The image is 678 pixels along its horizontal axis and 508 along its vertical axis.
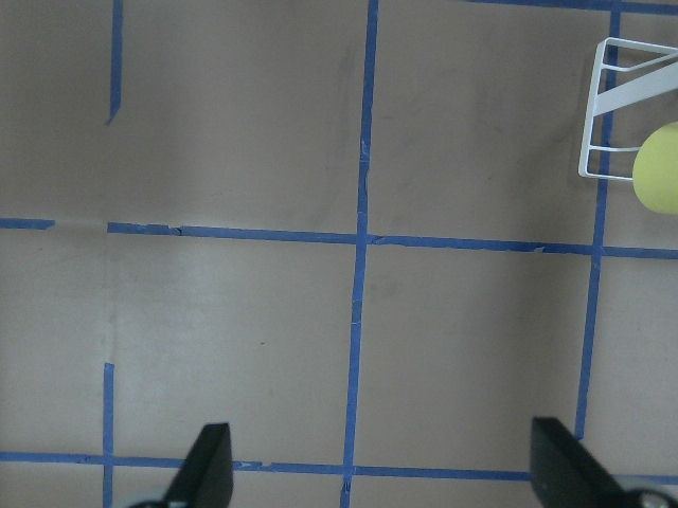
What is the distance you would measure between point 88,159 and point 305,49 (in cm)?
23.6

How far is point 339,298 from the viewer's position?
0.49 metres

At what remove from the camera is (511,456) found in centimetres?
51.1

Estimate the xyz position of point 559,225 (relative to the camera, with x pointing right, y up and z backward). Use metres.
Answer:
(0.216, 0.025, -0.492)

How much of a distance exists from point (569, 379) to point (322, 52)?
1.357 feet

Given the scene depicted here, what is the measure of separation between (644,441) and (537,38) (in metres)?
0.43

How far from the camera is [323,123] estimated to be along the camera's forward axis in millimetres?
478

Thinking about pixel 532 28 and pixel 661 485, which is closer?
pixel 532 28

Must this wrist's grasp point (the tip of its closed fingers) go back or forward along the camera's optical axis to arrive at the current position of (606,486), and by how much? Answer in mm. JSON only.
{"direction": "back", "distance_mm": 49}

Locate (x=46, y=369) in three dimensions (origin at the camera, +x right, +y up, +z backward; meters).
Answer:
(-0.301, -0.120, -0.491)

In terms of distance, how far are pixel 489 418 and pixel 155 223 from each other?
39.3 centimetres

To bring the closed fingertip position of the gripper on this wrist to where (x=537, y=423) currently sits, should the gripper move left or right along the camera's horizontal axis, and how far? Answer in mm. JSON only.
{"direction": "right", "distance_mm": 45}

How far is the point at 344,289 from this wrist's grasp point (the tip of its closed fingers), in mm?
333

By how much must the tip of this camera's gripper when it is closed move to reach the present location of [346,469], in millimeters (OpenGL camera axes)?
(-9, -167, -348)

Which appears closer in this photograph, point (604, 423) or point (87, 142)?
point (87, 142)

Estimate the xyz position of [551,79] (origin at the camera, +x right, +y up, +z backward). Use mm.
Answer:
(203, 168, -480)

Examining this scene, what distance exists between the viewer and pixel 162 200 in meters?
0.48

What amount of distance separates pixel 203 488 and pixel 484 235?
0.42 meters

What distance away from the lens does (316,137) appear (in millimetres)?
479

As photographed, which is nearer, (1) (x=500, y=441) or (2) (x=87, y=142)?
(2) (x=87, y=142)

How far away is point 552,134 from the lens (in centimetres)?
48.5

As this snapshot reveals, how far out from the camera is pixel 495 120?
48.2 centimetres

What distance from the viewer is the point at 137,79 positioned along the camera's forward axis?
0.47 m

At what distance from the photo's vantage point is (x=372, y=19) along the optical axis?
1.546 feet

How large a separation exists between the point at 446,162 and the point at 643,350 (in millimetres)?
284
